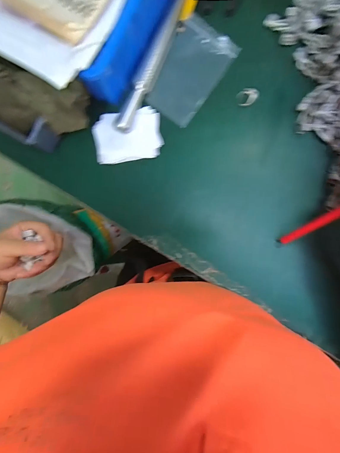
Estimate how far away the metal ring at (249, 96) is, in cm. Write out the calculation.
Endpoints: (235, 96), (258, 96)
Real span ≈ 2.9 cm
Apparent span = 258 − 235 = 23 px
Focal length ≈ 230 px
Distance = focal length × real span ÷ apparent span = 230 × 2.9 ÷ 23 = 29.0 cm
